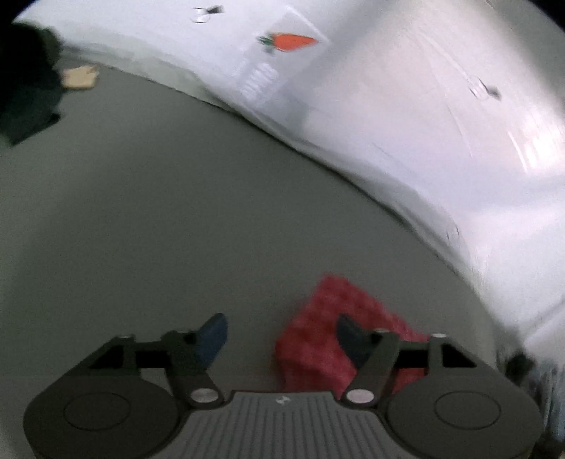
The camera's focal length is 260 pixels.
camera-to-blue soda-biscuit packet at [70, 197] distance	can't see any blue soda-biscuit packet
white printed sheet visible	yes
